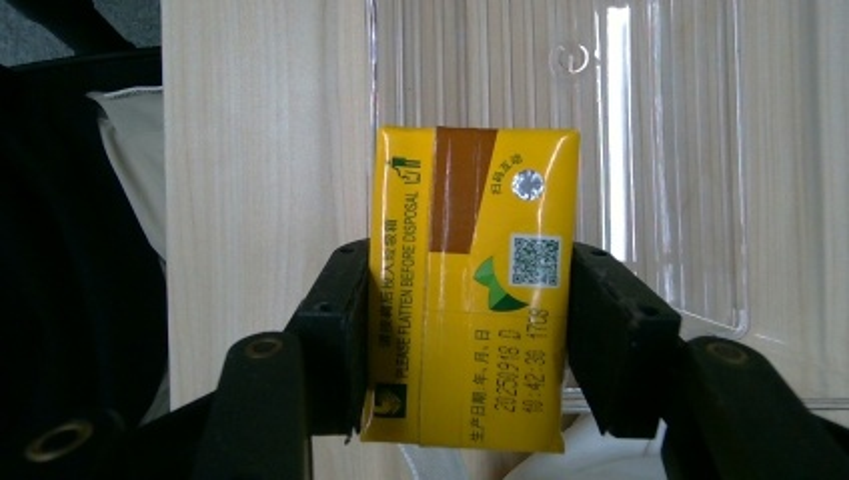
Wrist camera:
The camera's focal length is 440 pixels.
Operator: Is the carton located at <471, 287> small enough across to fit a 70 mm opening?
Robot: Yes
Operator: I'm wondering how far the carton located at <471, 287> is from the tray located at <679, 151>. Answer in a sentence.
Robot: They're about 171 mm apart.
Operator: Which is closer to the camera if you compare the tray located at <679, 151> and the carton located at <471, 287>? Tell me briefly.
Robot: Going with the carton.
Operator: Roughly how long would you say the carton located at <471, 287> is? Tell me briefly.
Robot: 51 mm, roughly.
